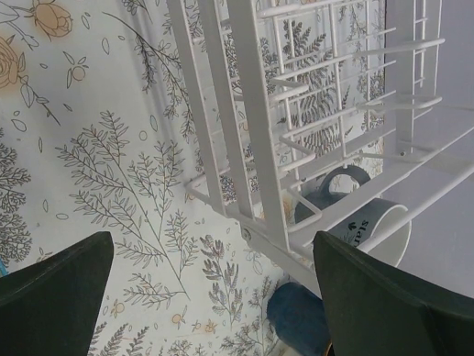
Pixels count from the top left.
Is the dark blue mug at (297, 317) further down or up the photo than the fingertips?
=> down
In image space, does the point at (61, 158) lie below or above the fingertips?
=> above
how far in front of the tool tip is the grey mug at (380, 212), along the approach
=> 9.2 centimetres
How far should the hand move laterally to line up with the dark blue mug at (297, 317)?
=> 7.8 centimetres to the right
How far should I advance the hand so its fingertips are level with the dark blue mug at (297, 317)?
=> 4.5 centimetres
